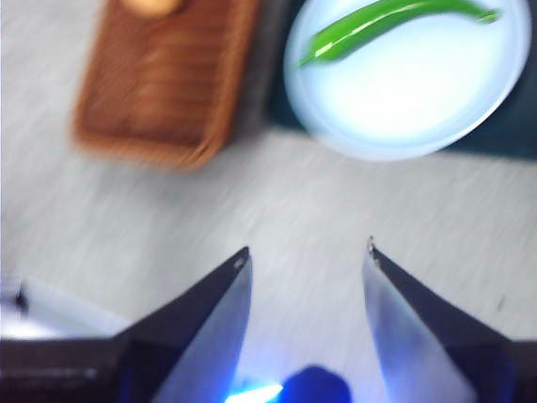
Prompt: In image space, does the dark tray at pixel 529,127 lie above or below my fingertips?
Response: Above.

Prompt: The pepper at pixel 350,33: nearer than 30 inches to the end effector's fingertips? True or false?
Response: True.

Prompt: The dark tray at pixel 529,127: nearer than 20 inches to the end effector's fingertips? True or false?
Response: True.

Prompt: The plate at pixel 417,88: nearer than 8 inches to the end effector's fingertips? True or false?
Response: False.

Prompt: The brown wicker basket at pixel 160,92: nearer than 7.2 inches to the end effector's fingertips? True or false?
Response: False.

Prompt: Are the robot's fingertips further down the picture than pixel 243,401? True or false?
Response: False.

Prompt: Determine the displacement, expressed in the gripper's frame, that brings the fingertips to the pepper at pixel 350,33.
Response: Right by 1.5 inches, up by 2.1 inches and forward by 11.7 inches.

